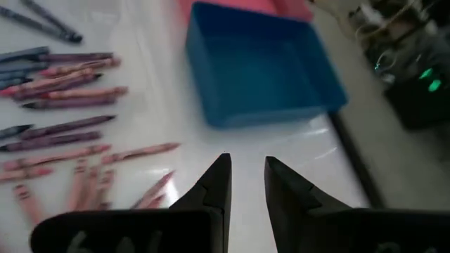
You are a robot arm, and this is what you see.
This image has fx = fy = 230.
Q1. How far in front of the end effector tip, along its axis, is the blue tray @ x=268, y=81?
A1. 341mm

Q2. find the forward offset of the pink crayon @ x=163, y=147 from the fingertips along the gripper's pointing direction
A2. 169mm

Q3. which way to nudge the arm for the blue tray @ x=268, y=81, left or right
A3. right

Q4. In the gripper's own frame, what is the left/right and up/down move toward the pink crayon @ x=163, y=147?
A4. 93mm left and 72mm down

